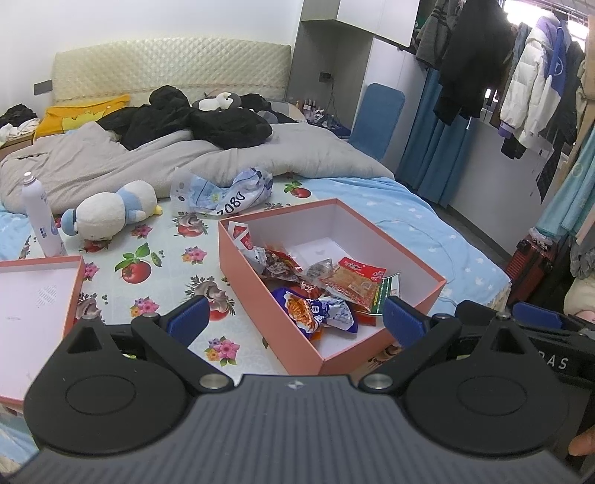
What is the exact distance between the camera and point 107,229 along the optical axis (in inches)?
20.98

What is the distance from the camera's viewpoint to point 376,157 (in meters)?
1.924

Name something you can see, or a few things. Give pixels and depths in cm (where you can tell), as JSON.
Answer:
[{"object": "white spray bottle", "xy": [40, 220]}, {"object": "plush penguin", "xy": [111, 212], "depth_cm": 53.3}, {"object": "small red-and-white sachet", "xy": [242, 238], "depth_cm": 47.2}, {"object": "blue noodle bag", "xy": [316, 309], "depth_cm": 45.3}, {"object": "box lid", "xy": [33, 305]}, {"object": "grey duvet", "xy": [148, 164], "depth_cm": 72.7}]

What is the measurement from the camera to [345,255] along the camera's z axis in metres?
0.695

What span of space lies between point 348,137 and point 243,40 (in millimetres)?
1130

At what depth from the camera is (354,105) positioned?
2.003m

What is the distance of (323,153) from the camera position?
1056 millimetres

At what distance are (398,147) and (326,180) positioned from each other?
1.768 m

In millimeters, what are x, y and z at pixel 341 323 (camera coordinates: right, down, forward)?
(75, 156, 467)

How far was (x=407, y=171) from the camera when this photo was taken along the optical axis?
257.2 cm

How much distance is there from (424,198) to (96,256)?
8.594ft

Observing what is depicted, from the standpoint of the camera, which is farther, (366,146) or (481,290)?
(366,146)

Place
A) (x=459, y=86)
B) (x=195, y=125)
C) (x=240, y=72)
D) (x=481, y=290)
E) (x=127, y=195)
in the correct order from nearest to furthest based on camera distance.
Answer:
(x=127, y=195), (x=481, y=290), (x=195, y=125), (x=459, y=86), (x=240, y=72)

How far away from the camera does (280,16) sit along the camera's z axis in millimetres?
1705

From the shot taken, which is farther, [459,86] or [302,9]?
[302,9]

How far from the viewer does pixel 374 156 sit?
6.328 feet

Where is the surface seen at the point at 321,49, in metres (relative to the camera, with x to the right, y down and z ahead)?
(0.188, -1.551, 1.963)

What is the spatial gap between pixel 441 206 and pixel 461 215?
0.219 meters
